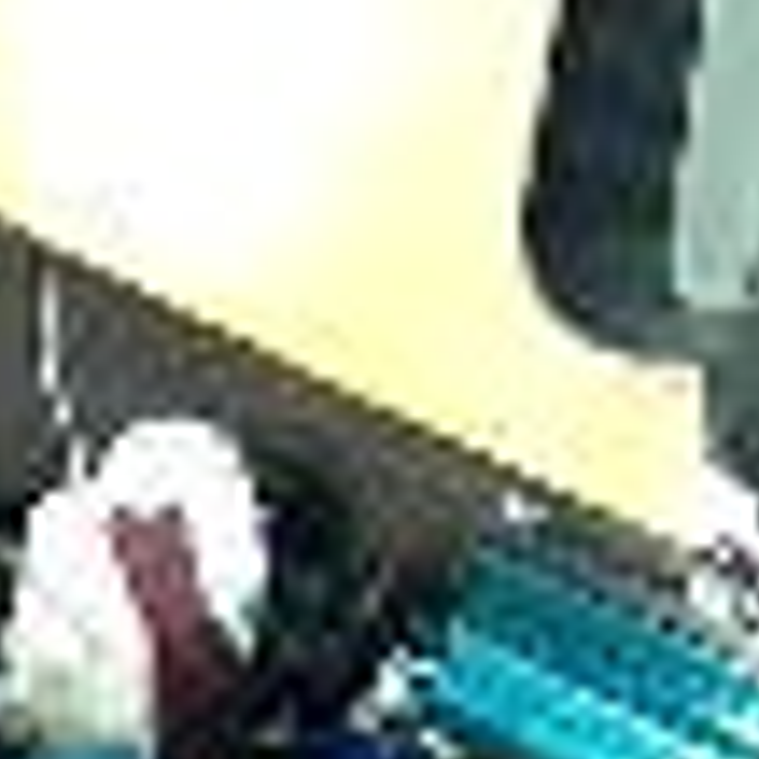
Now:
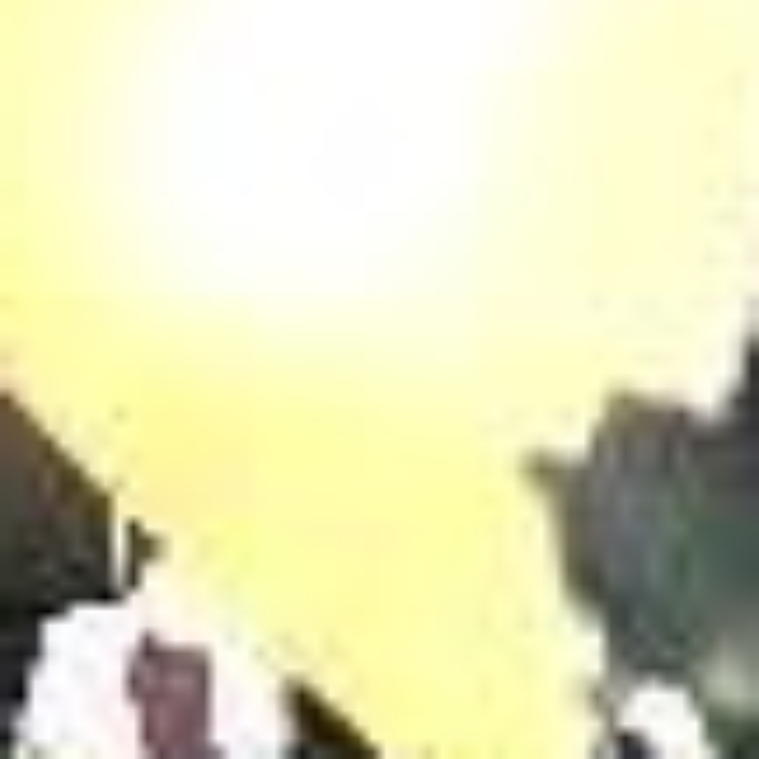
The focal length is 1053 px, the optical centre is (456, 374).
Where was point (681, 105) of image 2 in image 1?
out of view
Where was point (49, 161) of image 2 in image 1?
[2, 19]
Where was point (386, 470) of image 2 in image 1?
[330, 170]
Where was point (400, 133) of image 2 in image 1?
out of view
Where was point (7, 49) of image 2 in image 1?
out of view
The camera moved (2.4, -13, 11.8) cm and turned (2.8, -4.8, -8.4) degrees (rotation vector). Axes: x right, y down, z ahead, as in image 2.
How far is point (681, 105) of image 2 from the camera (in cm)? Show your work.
Match in image 1: out of view, so can't triangulate
Estimated depth: about 40.0 cm
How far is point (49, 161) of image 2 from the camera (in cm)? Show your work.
Match in image 1: (2, 19)
Lens distortion: too large to triangulate
Estimated depth: about 62.8 cm
